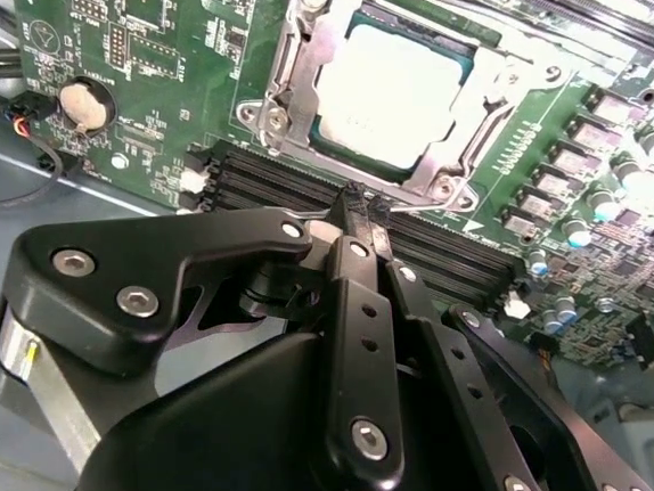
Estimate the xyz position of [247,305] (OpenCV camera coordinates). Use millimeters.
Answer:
(-19, 14, 108)

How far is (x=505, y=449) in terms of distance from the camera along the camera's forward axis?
0.072 meters

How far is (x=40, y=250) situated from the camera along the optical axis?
70mm

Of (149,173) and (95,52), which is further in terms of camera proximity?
(149,173)

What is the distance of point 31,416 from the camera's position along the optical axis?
0.076 m

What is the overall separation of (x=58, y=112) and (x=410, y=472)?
203mm

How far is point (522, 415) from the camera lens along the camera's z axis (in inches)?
3.82

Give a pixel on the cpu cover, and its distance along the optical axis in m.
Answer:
[296,64], 0.157 m

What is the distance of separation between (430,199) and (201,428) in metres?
0.145

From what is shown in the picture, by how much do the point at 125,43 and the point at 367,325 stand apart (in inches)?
5.90

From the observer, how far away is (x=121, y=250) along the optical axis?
78mm

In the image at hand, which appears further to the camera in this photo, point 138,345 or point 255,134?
point 255,134

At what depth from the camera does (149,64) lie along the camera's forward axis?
17.3 cm

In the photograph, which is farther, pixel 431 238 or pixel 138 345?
pixel 431 238

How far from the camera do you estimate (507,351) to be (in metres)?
0.111

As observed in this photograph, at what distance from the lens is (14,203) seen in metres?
0.185

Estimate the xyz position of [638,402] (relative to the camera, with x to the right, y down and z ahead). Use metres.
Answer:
(0.142, 0.072, 0.205)
